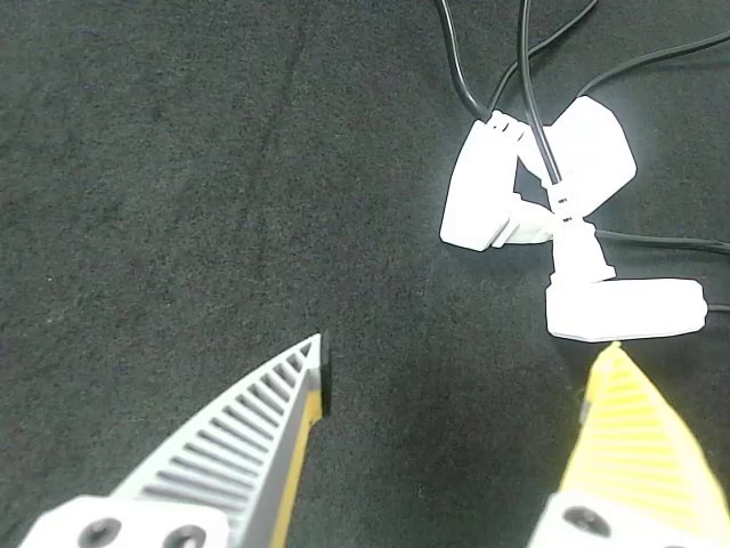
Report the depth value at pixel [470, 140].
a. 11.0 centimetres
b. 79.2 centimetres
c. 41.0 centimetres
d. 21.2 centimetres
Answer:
d
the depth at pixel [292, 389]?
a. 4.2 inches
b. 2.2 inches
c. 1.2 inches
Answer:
a
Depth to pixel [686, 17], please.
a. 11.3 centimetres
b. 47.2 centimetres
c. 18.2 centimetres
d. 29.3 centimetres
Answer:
d
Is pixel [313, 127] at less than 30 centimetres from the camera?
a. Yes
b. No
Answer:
a
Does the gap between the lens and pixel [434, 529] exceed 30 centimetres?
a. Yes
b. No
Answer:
b
